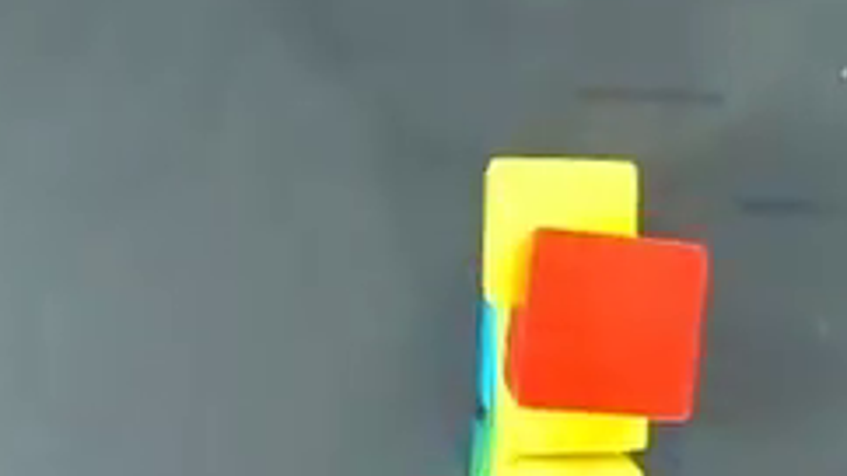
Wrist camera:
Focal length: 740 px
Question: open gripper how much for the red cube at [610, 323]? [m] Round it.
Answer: 0.03

